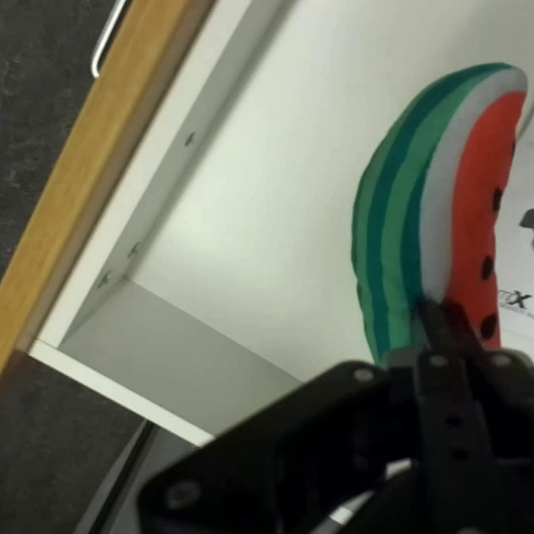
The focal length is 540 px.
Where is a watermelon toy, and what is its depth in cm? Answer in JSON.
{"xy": [433, 182], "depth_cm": 15.8}
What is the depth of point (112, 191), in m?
0.26
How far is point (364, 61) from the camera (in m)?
0.31
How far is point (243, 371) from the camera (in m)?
0.40
